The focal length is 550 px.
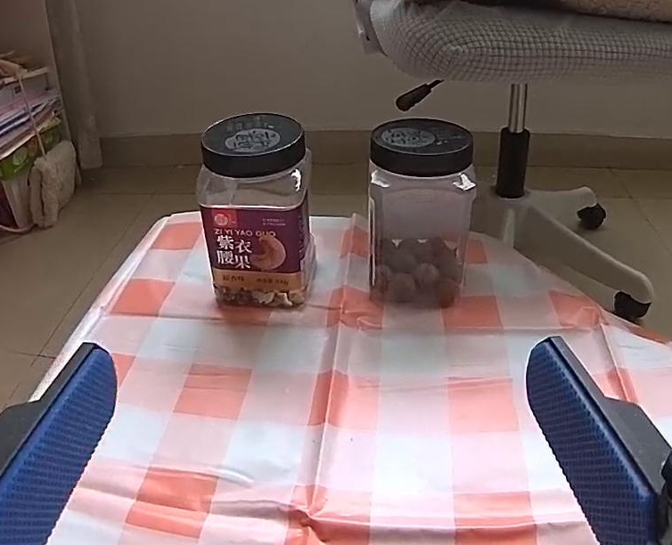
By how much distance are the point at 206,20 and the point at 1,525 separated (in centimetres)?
136.0

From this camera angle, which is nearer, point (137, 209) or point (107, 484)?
point (107, 484)

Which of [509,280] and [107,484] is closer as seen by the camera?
[107,484]

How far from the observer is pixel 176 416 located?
0.425 m

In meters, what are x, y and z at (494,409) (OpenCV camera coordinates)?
(0.126, 0.112, 0.421)

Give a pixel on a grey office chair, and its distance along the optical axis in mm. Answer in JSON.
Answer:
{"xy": [512, 31], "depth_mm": 502}

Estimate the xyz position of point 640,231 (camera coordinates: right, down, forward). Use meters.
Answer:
(0.680, -0.072, 1.093)

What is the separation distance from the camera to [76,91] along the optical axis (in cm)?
123.4

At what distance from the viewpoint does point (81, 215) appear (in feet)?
4.095

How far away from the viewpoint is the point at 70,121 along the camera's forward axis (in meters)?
1.277

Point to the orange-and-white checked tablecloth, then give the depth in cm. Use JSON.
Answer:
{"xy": [334, 467], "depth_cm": 38.3}

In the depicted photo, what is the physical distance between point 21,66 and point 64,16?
0.164 meters

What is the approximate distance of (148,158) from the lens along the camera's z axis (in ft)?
4.691

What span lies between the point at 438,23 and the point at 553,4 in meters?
0.145

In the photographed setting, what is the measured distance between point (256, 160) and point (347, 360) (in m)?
0.187

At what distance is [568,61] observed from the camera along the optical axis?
1.652 ft

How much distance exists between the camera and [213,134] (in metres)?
0.475

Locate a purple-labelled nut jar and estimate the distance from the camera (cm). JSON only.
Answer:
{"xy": [256, 227], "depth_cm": 48.0}

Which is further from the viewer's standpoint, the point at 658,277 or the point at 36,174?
the point at 36,174

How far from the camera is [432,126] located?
0.498m
